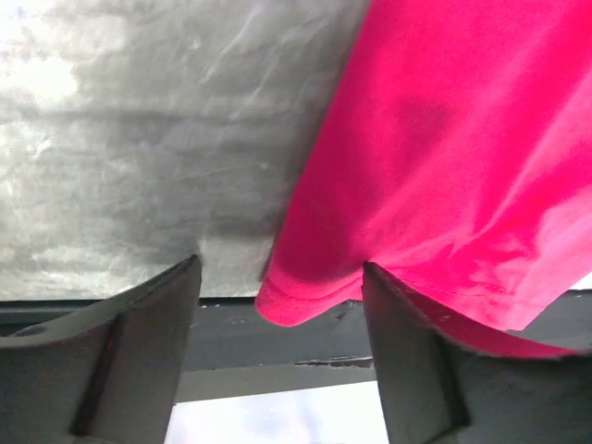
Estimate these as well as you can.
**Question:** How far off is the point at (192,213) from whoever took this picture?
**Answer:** Around 0.132 meters.

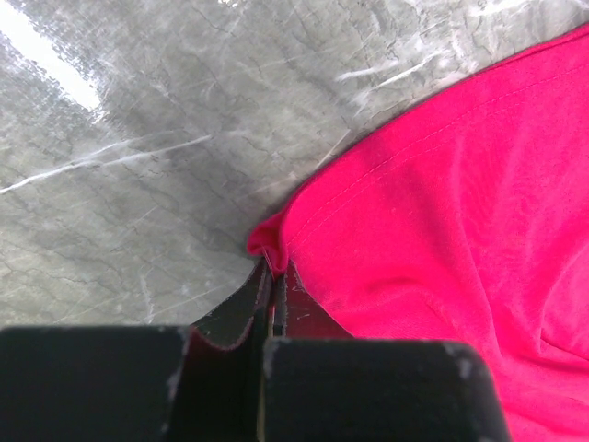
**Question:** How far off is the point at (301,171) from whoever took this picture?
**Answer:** Around 0.140 meters.

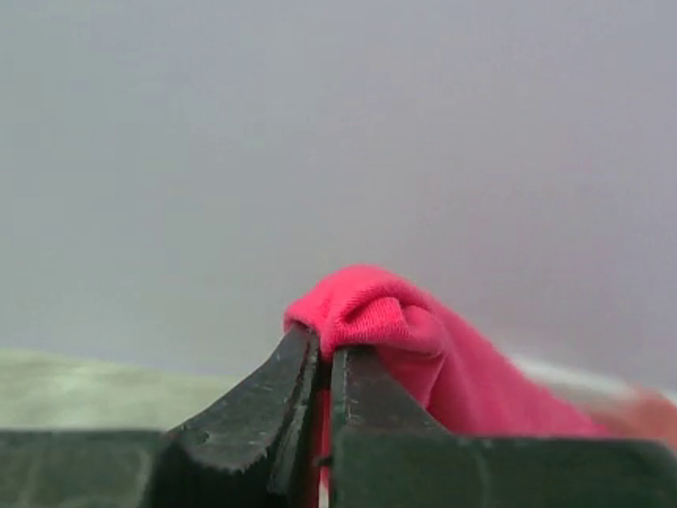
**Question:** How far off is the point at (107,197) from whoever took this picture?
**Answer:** Around 0.523 meters.

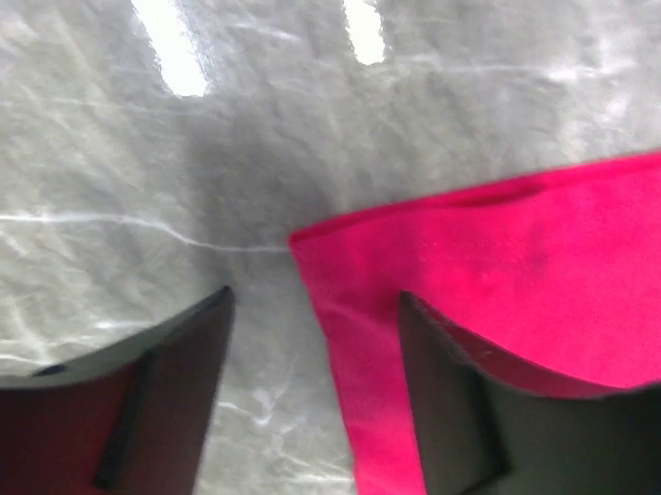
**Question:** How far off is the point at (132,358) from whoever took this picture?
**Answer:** Around 0.082 meters.

